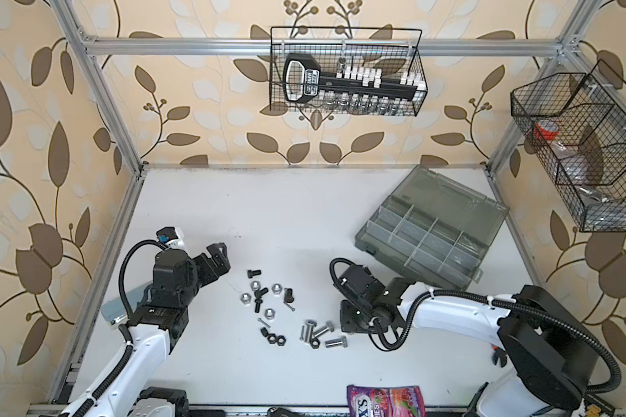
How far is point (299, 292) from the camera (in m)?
0.948
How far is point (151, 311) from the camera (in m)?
0.630
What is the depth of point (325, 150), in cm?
121.9
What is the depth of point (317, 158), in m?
1.250
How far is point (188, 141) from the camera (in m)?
1.195
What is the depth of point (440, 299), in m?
0.575
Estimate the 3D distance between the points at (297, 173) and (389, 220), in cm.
33.7
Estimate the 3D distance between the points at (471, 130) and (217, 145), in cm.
79.2
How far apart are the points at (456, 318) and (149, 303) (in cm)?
50.2
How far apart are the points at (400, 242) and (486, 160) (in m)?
0.508
